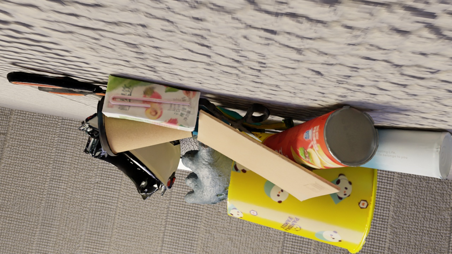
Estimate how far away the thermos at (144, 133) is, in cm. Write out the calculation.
Edge pixels: (99, 101), (191, 136)
Actual size across the view ≈ 15.0 cm
Apparent size = √((191 − 99)² + (136 − 101)²) = 98 px
Focal length ≈ 320 px
Depth = focal length × actual size ÷ apparent size = 320 × 15.0 ÷ 98 = 49.0 cm
